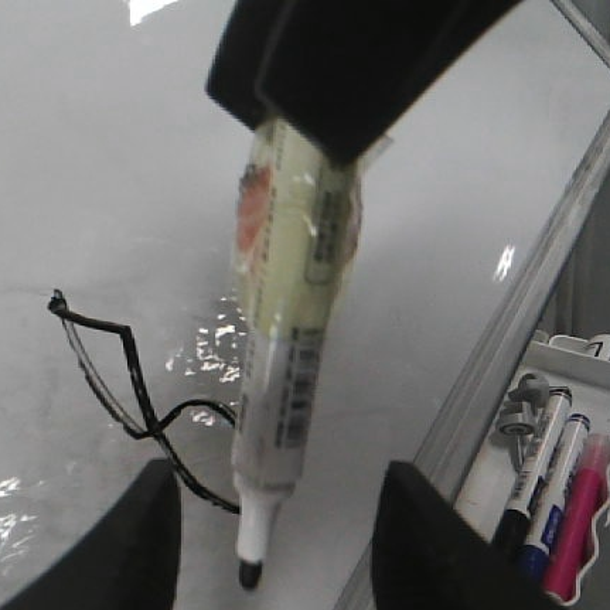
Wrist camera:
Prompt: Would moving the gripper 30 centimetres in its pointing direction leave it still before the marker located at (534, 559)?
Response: no

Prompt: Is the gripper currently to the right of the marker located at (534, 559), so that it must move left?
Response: no

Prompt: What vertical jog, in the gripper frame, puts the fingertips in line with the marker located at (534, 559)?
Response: 20.1 centimetres down

